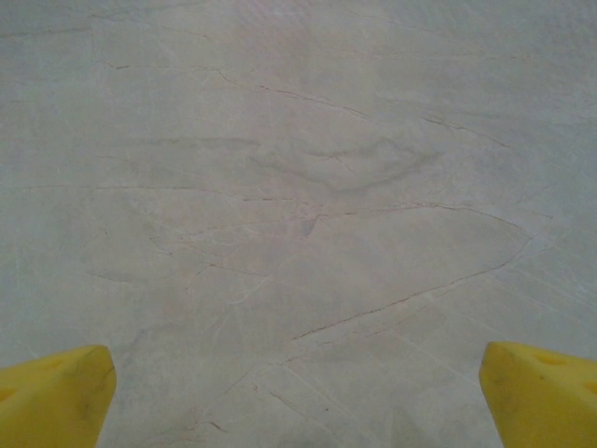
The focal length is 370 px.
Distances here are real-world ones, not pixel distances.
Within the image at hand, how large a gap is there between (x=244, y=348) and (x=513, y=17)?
315mm

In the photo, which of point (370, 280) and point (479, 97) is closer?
point (370, 280)

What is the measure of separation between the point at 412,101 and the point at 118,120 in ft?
0.58

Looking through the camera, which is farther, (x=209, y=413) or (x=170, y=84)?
(x=170, y=84)

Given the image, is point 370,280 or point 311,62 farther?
point 311,62

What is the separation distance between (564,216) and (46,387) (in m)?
0.21

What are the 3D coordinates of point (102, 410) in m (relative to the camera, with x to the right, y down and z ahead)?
(-0.047, 0.046, 0.089)

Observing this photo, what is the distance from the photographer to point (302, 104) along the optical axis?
221 millimetres

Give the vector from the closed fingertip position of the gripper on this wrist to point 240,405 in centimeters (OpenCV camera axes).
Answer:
(-1.9, 2.8, 3.5)

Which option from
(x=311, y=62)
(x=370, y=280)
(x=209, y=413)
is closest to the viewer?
(x=209, y=413)

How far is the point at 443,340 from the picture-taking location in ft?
0.46

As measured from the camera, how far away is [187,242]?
166 mm

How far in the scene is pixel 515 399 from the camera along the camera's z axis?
8.0cm

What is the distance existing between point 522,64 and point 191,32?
234mm

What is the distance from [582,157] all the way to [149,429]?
24.2 centimetres

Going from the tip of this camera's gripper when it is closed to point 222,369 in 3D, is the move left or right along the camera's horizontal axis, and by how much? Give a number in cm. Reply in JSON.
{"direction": "left", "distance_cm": 2.7}

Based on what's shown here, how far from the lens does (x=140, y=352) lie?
0.14 metres

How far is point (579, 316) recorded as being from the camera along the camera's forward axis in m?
0.14

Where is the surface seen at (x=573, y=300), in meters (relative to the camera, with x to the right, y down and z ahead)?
(0.115, 0.031, 0.149)

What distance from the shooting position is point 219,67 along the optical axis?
0.798 ft

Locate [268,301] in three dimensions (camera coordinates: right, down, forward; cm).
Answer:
(-1.0, 3.1, 15.0)

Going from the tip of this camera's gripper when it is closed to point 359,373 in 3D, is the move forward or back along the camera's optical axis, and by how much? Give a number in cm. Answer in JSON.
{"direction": "forward", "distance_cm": 4.1}

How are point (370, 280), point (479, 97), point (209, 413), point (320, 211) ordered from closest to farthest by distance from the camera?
point (209, 413) < point (370, 280) < point (320, 211) < point (479, 97)

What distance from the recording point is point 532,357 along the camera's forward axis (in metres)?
0.08

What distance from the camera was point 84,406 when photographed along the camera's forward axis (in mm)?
82

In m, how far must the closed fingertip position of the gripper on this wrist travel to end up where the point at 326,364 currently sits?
0.05

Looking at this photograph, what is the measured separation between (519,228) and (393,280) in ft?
0.23
